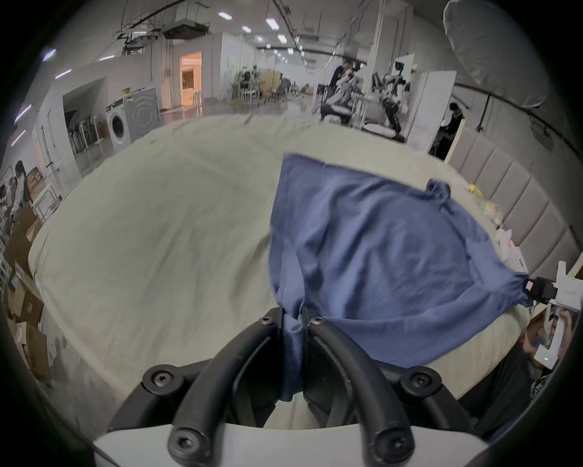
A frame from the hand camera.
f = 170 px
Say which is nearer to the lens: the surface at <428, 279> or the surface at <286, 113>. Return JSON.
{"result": "surface at <428, 279>"}

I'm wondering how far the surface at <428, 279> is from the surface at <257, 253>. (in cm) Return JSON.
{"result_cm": 25.7}

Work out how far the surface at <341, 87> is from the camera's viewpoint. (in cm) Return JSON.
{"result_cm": 273.8}

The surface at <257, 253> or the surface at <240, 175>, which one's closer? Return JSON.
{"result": "surface at <257, 253>"}

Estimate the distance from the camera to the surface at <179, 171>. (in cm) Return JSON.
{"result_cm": 32.9}

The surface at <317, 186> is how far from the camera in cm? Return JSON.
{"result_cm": 31.6}

